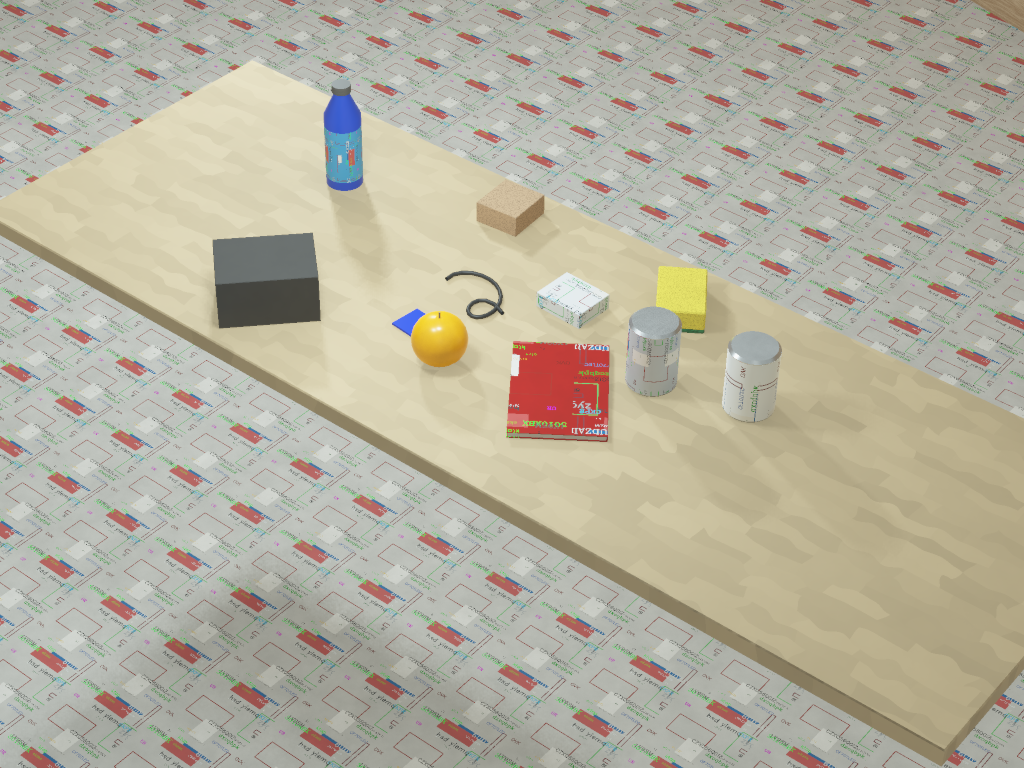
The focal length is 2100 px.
Q1. Which is closer to the camera if you compare the box located at (510, 207) and the point at (349, 17)?
A1. The box located at (510, 207)

Q2. what depth is the sponge located at (684, 295) at
A2. 3.10 metres

Q3. Give the depth of the point at (326, 132) relative to the camera.
A3. 3.31 metres

Q4. Find the distance between the sponge located at (684, 295) and the point at (304, 169).
A4. 0.70 metres

